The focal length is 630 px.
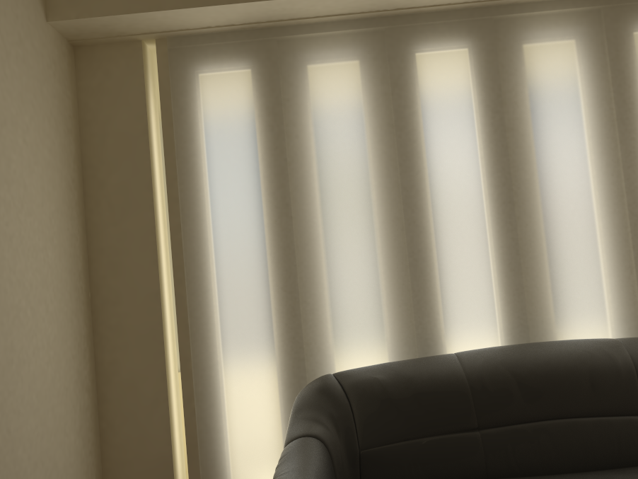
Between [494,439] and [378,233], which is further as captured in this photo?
[378,233]

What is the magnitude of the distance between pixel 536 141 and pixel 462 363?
1.17 m

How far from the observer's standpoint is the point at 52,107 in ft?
9.48

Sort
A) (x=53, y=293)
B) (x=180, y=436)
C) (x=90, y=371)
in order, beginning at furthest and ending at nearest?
(x=180, y=436), (x=90, y=371), (x=53, y=293)

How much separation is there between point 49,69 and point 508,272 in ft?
7.77

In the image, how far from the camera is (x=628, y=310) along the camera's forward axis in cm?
304

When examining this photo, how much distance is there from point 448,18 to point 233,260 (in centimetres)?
162

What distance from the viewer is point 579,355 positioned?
8.87ft

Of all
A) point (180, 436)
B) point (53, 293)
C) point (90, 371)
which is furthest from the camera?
point (180, 436)

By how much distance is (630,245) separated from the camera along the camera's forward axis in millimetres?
3054

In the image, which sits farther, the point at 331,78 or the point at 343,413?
the point at 331,78

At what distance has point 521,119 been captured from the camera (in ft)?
10.2

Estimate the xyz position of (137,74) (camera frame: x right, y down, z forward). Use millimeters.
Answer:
(-921, -837, 3185)

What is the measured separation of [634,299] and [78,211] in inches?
108

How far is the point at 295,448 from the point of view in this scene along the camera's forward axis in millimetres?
2457

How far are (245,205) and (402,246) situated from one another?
80 centimetres

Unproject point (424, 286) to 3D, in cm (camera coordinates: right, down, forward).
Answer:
(52, 23, 307)

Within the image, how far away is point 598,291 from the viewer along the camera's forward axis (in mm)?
3048

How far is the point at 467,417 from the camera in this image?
261 centimetres

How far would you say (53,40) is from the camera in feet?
9.72

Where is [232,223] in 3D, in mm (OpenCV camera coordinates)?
(-429, -81, 3115)

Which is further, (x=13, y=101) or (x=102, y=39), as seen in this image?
(x=102, y=39)

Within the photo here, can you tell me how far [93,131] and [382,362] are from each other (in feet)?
6.07
